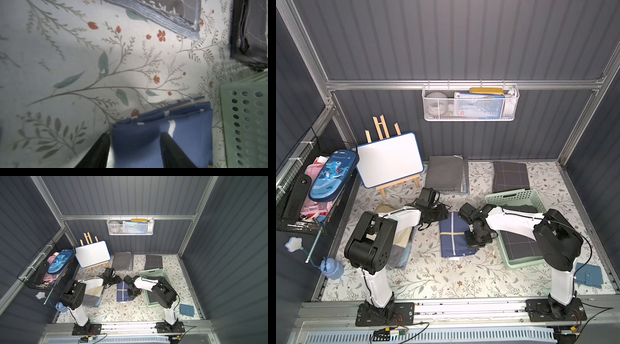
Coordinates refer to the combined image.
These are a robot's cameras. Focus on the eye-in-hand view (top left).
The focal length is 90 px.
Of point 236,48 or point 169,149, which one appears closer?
point 169,149

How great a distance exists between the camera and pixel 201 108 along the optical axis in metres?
0.17

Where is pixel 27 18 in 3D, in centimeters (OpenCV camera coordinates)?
(-8.8, -5.1, 7.7)

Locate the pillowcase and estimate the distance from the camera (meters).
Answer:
(159,121), 0.119 meters

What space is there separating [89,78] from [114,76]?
0.03 metres

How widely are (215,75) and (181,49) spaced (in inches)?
4.23

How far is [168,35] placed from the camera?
142mm

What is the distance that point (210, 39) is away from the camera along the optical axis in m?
0.19

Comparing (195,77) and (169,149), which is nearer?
(169,149)

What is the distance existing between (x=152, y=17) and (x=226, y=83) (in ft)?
0.65

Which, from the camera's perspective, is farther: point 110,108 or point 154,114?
point 154,114

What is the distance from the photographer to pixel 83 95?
94 mm

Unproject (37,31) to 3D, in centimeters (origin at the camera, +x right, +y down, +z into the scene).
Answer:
(-8.2, -4.1, 8.0)

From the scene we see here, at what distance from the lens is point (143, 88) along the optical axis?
0.403 feet

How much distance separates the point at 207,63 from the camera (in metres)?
0.18

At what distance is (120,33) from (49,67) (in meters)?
0.08

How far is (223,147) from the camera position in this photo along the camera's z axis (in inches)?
8.09

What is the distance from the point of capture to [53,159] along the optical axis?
8.3 cm
